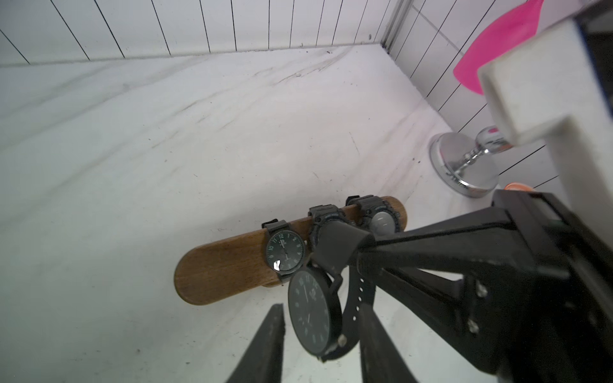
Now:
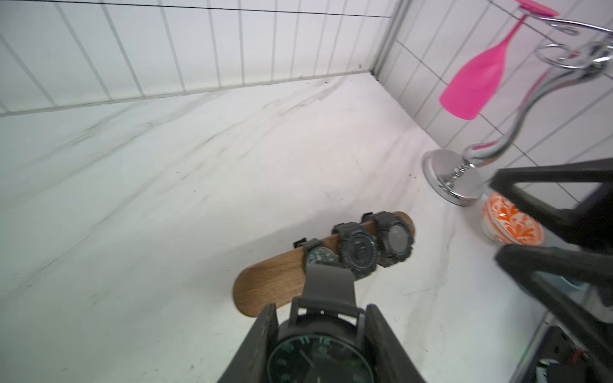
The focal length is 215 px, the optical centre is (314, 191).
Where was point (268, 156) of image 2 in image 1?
[253, 129]
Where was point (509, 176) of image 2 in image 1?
moved
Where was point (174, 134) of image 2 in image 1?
[150, 98]
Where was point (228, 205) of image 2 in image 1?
[201, 178]
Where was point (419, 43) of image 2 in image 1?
[439, 9]
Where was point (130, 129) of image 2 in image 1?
[102, 91]
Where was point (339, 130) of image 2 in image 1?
[337, 105]
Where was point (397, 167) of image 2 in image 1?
[400, 149]
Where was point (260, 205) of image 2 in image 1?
[236, 181]
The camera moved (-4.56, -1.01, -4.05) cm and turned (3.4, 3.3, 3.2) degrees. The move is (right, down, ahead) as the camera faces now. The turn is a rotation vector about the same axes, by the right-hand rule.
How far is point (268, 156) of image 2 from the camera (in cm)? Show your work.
Match in image 1: (253, 129)
Lens distortion: small
With the camera's turn undone = (253, 129) rotated by (-3.4, -3.3, -3.2) degrees = (237, 145)
Shift in x = 237 − 268 = -31 px
Pixels from centre = 237 − 314 = -77 px
Depth = (focal length × move right − pixels from centre × move ahead) ÷ shift = (215 × (-4.56) − (-77) × (-4.05)) ÷ (-31) = (-980.4 − 311.85) ÷ (-31) = -1292.25 ÷ (-31) = 41.7 cm
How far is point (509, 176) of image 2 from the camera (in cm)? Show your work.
Match in image 1: it moved, so can't triangulate
Depth ≈ 16.3 cm
